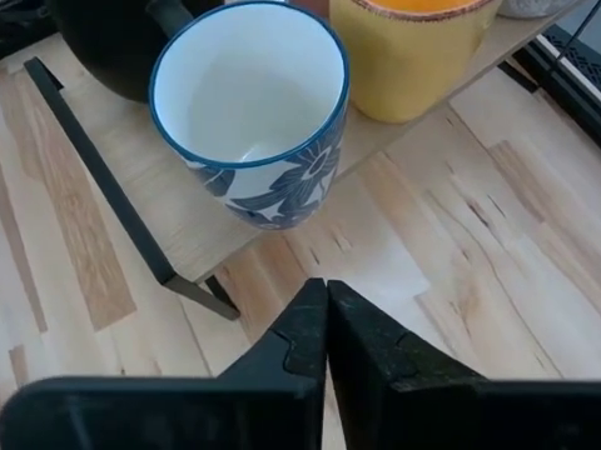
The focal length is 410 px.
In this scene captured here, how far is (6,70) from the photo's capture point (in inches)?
20.76

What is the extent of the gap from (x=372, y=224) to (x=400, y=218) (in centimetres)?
2.8

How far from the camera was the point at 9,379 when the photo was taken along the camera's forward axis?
0.384 meters

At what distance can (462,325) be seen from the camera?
373 millimetres

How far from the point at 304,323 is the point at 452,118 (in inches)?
16.79

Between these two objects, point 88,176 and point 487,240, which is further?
point 88,176

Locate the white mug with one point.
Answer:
[249,113]

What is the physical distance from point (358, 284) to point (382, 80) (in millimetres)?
209

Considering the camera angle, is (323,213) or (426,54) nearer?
(426,54)

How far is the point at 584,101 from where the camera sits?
424 mm

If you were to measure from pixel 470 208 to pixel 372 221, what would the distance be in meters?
0.098

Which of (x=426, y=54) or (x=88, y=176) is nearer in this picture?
(x=426, y=54)

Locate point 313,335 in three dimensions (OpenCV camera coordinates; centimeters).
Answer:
(0.2, 2.0, 7.3)

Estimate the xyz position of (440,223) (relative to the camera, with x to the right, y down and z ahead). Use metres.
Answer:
(0.138, -0.002, 0.408)

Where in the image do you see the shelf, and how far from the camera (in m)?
(200, 244), 0.261 m

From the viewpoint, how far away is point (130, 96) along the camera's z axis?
282mm

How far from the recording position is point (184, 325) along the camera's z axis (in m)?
0.391

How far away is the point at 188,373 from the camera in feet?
1.231

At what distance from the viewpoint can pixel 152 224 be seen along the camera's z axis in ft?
0.883
